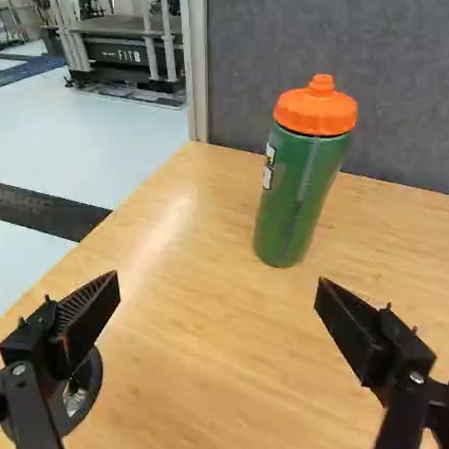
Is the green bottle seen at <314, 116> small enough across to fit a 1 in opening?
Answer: No.
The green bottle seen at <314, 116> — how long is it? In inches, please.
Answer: The length of the green bottle seen at <314, 116> is about 8.5 in.
